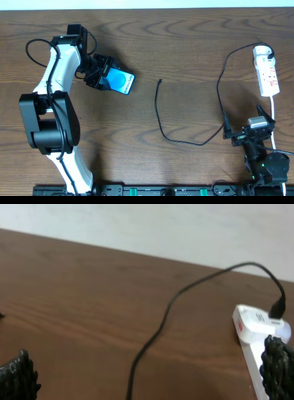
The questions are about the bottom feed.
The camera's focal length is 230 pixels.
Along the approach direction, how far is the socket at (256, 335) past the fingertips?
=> 19.3 cm
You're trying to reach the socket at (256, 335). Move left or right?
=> right
